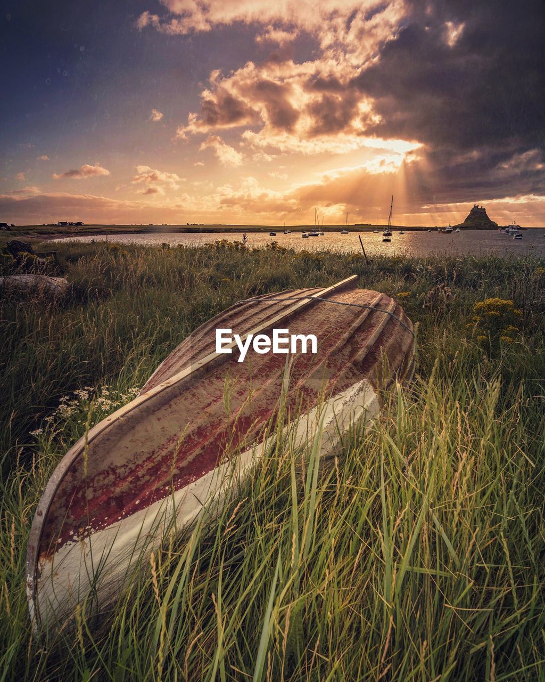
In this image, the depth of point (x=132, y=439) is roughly 238 cm.
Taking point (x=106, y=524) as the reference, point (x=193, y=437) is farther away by 39 cm.
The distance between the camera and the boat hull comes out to 253 cm.
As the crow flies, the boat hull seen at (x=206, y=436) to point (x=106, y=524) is 70 cm.
